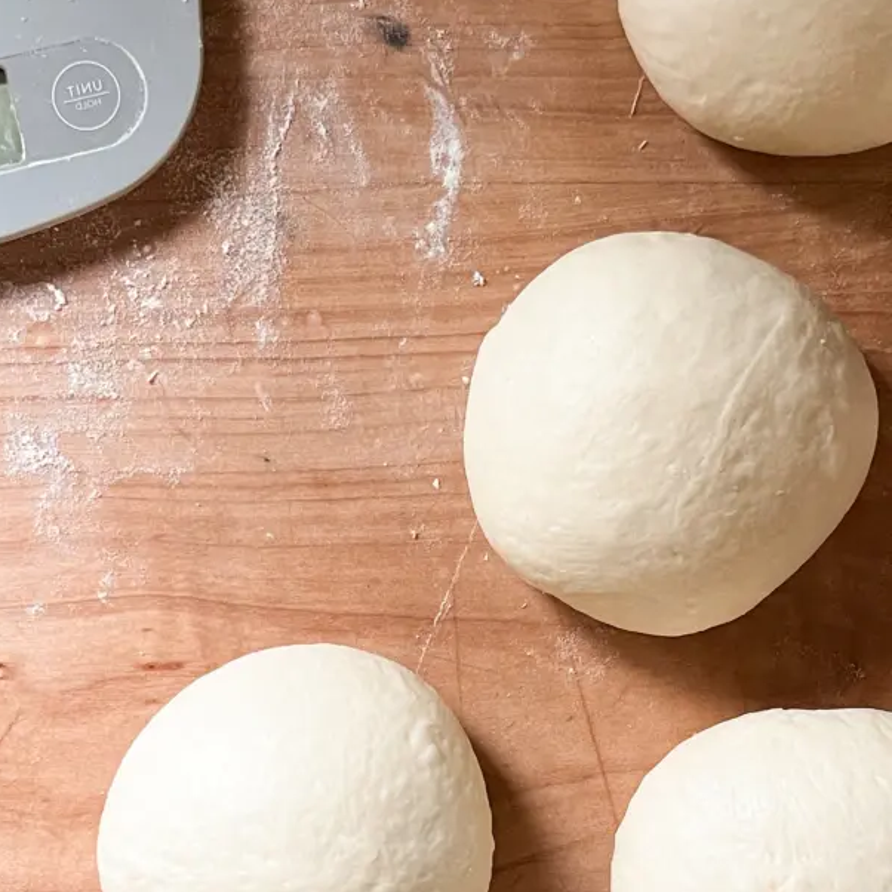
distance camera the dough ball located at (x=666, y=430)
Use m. 0.453 m, roughly.
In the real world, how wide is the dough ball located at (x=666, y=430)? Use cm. 9.2 cm or so.
